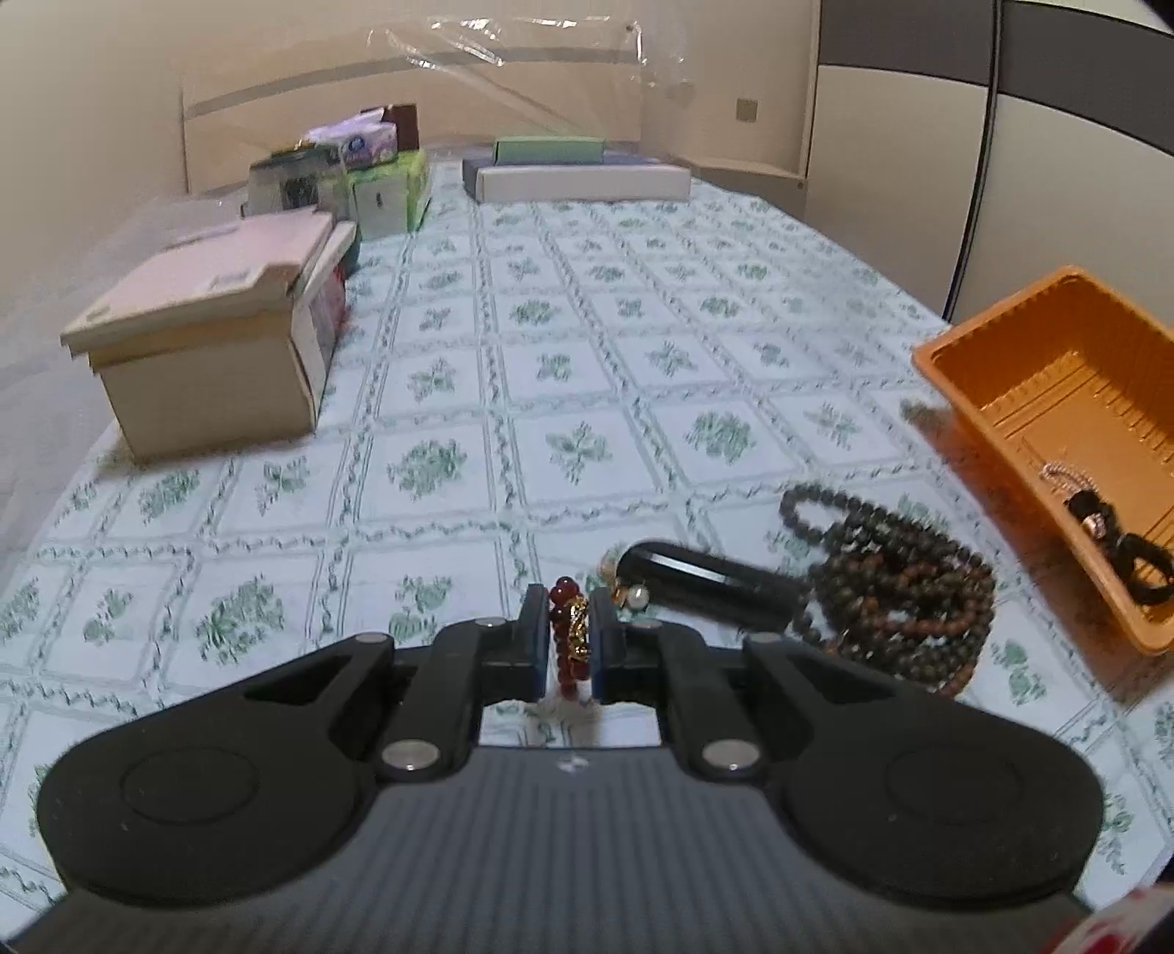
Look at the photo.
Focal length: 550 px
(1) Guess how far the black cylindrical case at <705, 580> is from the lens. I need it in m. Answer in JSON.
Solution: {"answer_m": 0.211}
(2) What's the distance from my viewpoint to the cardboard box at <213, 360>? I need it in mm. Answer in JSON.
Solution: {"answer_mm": 275}
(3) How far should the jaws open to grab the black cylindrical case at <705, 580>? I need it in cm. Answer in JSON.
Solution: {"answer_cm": 2.6}
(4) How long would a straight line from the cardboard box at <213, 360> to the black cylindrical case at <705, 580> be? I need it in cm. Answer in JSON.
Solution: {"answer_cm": 29.8}
